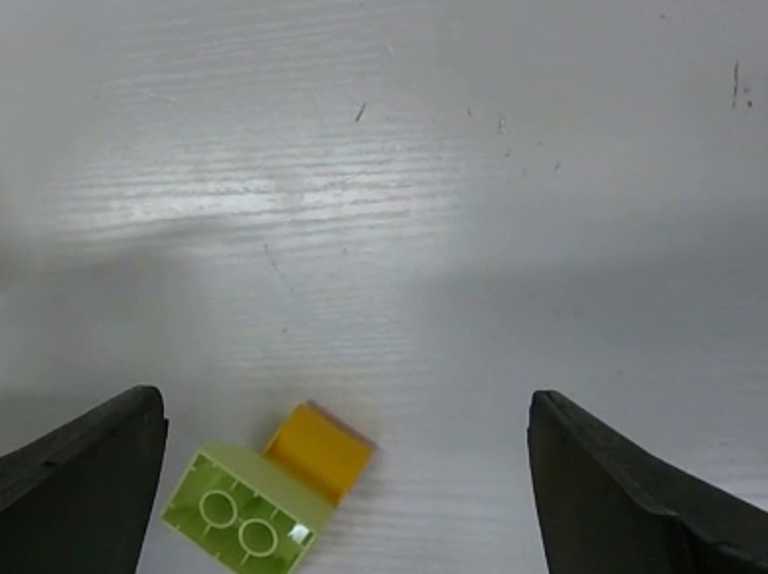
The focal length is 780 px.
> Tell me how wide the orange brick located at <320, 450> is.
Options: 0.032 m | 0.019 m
0.032 m
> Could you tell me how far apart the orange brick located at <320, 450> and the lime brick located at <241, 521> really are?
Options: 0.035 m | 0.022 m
0.035 m
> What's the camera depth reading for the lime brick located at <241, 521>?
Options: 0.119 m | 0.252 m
0.252 m
